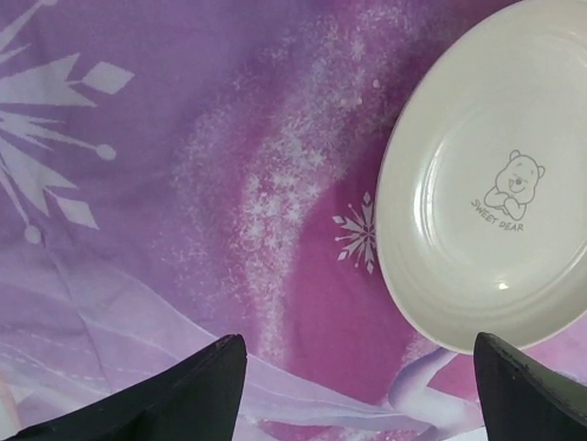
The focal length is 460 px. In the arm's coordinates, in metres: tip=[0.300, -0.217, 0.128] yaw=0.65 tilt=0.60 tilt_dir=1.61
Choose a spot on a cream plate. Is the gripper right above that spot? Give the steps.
Cream plate: at (527, 168)
Where the gripper would land: (284, 250)
Gap right in the image ≈ 0.147 m
Gap up in the image ≈ 0.034 m
Image right, in the arm's axes = (cos(yaw), sin(yaw)) = (cos(0.65), sin(0.65)) = (0.796, 0.605)
Image up, in the arm's axes = (-sin(yaw), cos(yaw)) = (-0.605, 0.796)
Move = gap right · image right + gap up · image up = 0.147 · (0.796, 0.605) + 0.034 · (-0.605, 0.796) = (0.096, 0.116) m
Goal = tip + move = (0.300, -0.217) + (0.096, 0.116) = (0.396, -0.101) m
Length of the move = √(0.096² + 0.116²) = 0.151 m
Lined up (within 0.02 m)? 0.151 ≥ 0.02, so no
